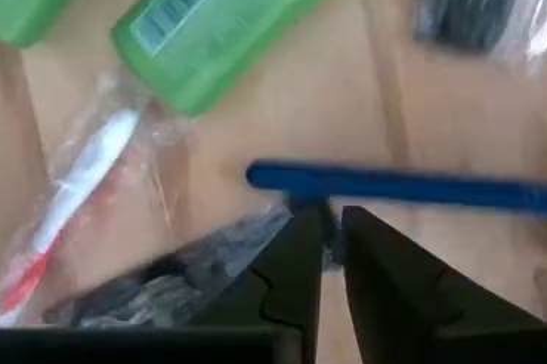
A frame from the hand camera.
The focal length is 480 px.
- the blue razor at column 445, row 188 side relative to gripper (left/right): right
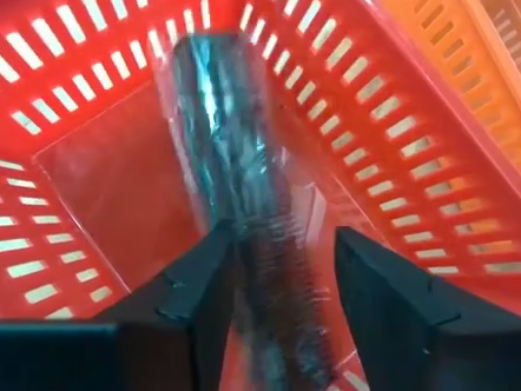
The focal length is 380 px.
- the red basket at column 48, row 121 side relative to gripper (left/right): left
